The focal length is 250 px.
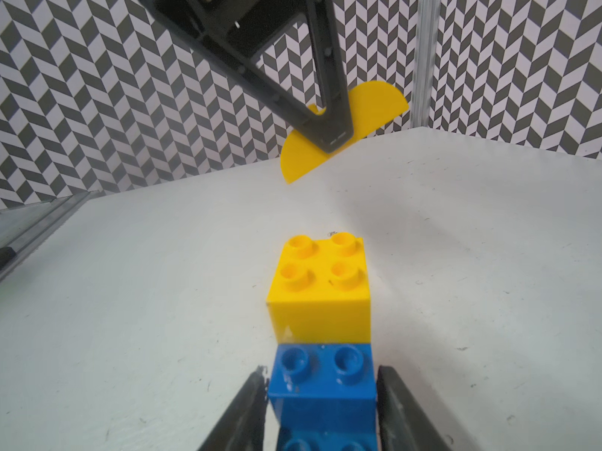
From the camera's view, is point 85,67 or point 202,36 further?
point 85,67

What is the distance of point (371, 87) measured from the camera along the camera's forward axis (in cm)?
11.4

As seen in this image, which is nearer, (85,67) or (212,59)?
(212,59)

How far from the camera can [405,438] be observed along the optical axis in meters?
0.063

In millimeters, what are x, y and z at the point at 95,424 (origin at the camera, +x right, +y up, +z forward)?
(-101, -91, 121)

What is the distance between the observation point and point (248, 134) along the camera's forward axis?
1.630 feet

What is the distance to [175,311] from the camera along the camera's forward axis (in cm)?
17.8

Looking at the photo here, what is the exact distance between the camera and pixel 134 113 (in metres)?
0.427

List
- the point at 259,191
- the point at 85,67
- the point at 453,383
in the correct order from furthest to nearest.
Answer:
the point at 85,67 > the point at 259,191 > the point at 453,383

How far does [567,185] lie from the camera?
0.891 feet

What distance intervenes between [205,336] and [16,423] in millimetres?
96

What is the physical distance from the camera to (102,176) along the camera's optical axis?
1.460 ft

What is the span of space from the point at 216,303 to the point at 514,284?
19.9 centimetres

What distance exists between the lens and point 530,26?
1.249ft

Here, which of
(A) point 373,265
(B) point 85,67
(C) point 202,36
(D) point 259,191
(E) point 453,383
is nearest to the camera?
(C) point 202,36

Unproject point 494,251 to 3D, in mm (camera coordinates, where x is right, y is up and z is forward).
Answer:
(146, -18, 192)

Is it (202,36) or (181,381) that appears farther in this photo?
(181,381)

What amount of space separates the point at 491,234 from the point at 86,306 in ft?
1.082

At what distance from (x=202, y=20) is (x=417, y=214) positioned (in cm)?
22.6

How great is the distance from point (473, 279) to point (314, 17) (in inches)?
6.73

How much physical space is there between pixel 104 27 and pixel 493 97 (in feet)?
2.073

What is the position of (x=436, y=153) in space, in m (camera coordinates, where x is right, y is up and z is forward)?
(0.217, 0.107, 0.410)

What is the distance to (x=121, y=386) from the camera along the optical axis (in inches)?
5.36
